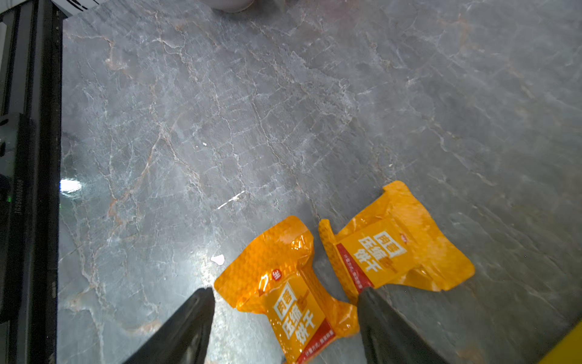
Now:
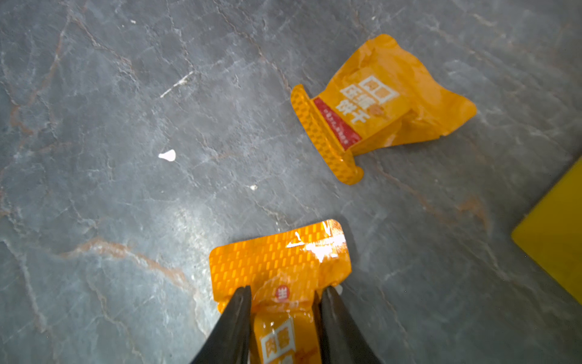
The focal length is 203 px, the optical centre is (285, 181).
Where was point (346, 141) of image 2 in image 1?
[360, 286]
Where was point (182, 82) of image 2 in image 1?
[235, 198]
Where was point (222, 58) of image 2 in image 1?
[267, 183]
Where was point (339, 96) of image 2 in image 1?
[357, 244]
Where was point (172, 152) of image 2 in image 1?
[221, 257]
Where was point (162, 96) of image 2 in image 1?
[219, 207]
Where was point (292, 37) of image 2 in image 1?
[323, 173]
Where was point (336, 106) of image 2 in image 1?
[354, 254]
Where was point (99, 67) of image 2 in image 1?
[176, 177]
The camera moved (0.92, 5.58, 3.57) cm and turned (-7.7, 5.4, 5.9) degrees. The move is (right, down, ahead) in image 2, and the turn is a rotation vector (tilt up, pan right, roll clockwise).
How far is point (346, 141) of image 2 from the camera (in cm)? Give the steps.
In image 1: (360, 286)
Lens distortion: small, but non-square pixels can throw off triangulation
Estimated depth ≈ 9.8 cm
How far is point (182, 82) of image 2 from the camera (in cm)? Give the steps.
In image 1: (235, 198)
Lens distortion: small, but non-square pixels can throw off triangulation
Estimated depth ≈ 13.1 cm
